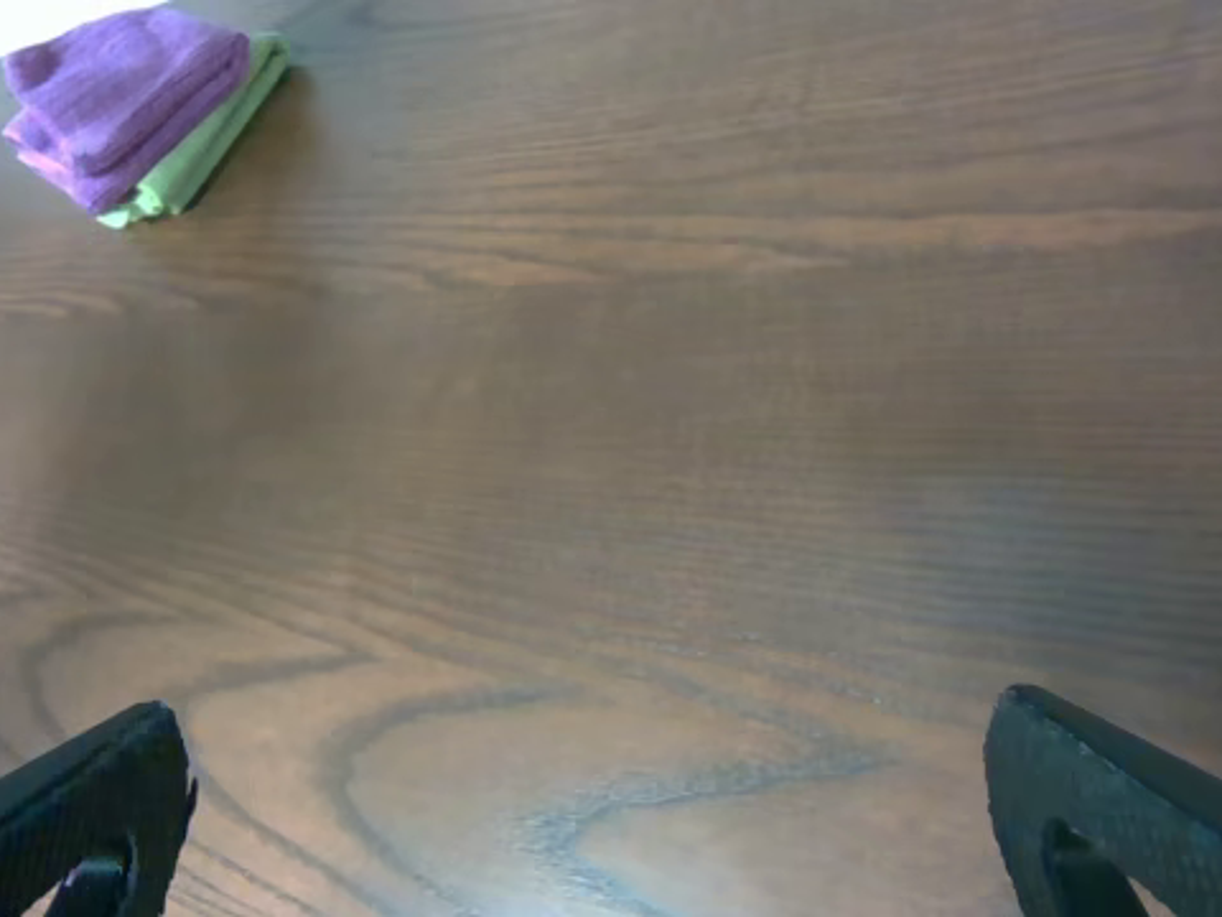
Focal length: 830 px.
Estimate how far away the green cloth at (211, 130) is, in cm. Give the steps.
Actual span ~ 16.0 cm
Edge pixels: (135, 220), (284, 46)
Apparent span = sqrt((284 - 135)**2 + (220 - 46)**2) = 229 px
Distance from the camera = focal length * actual span / apparent span = 830 * 16.0 / 229 = 58.0 cm
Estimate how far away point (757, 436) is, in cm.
30.1
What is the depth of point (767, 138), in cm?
36.4
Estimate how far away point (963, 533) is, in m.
0.26
